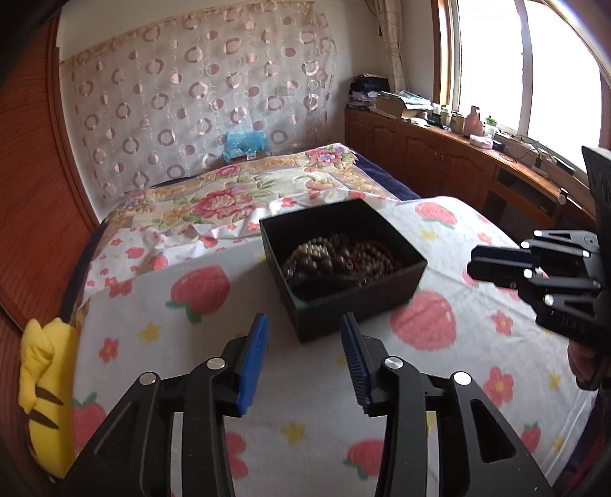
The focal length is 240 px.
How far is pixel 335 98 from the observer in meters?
1.78

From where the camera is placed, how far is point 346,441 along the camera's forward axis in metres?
0.14

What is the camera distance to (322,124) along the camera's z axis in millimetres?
1895

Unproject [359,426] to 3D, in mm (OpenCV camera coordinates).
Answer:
(42, 128, 145)

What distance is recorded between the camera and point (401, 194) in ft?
3.21

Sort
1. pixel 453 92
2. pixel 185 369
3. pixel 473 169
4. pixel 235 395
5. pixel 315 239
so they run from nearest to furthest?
pixel 235 395 → pixel 185 369 → pixel 315 239 → pixel 473 169 → pixel 453 92

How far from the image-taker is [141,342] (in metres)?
0.20

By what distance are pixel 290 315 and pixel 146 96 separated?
2.01 meters

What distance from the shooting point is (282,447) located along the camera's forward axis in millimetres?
135

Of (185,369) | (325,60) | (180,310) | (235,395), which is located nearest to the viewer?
(235,395)

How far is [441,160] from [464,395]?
5.130 feet

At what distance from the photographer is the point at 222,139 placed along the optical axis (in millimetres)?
1704

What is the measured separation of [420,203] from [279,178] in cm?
86.2

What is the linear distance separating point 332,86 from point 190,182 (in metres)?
1.53

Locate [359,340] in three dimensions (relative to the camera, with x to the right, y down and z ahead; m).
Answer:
(0.022, 0.033, 0.089)

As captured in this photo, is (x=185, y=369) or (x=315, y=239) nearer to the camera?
(x=185, y=369)

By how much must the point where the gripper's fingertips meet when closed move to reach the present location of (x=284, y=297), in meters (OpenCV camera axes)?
(-0.018, -0.001, 0.081)

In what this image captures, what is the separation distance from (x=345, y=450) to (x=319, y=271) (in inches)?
6.30

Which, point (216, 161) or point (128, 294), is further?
point (216, 161)

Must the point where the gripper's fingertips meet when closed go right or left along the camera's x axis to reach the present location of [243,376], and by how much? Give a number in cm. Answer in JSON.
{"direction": "left", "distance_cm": 2.0}

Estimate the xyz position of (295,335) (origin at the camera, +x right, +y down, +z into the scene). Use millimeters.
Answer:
(-9, 70, 210)

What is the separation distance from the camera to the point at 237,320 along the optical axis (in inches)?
8.79

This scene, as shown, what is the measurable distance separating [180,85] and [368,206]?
6.258 ft

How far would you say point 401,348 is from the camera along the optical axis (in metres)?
0.19

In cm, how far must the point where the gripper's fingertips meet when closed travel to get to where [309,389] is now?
8.1

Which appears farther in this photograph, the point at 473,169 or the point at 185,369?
the point at 473,169

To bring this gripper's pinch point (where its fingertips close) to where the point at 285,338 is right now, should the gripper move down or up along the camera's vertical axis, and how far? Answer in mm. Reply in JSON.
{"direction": "down", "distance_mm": 38}
